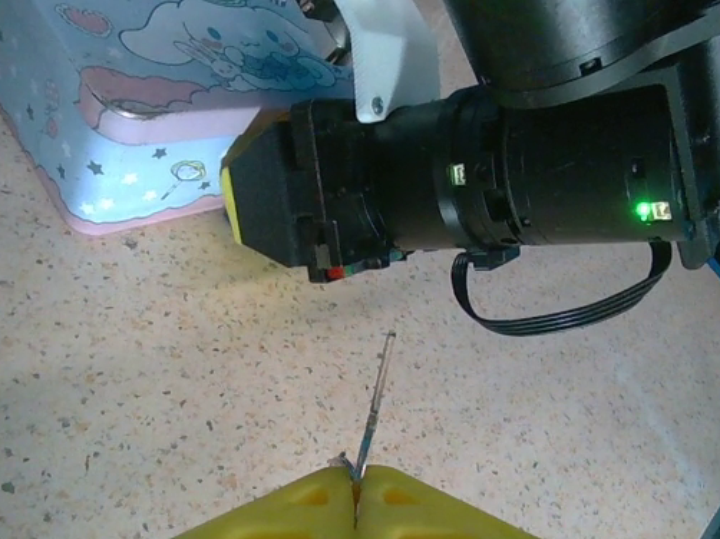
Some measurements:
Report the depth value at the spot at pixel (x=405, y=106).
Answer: I'd say 8.4 in.
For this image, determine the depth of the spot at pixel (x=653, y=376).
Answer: Close to 17.4 in.
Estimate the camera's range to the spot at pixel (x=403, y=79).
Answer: Roughly 8.6 in from the viewpoint.
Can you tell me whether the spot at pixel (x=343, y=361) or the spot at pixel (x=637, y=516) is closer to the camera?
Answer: The spot at pixel (x=343, y=361).
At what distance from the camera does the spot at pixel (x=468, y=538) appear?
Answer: Estimated at 2.7 in.
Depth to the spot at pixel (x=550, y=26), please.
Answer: 5.1 in from the camera.
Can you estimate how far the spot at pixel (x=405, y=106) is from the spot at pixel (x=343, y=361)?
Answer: Just about 5.2 in.
